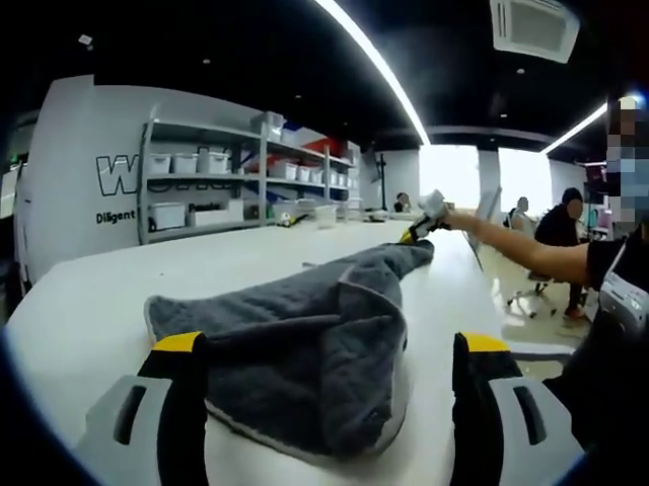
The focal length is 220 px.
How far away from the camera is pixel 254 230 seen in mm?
1232

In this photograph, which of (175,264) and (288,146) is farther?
(288,146)

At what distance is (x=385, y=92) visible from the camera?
9.454ft

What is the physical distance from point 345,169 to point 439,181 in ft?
8.548

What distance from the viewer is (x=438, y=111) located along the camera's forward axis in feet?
11.400

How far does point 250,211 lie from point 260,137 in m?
1.087

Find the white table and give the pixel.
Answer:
(91,305)

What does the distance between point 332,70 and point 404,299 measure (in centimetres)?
313.1

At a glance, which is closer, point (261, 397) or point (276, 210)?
point (261, 397)

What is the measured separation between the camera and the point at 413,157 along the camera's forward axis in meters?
5.493

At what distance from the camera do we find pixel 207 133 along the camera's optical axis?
2.026m

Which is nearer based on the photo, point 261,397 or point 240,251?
point 261,397

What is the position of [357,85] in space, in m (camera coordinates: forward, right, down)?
(2.688, 0.446, -2.441)

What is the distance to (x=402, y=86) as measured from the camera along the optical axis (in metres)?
2.315

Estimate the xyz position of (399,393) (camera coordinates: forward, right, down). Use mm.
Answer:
(131, 55, 118)

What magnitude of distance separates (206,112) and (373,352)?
3.385 metres

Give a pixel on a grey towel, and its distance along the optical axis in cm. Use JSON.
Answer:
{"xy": [303, 335], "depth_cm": 18.3}

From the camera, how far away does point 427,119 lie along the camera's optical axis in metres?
3.948

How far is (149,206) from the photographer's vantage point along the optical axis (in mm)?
1708
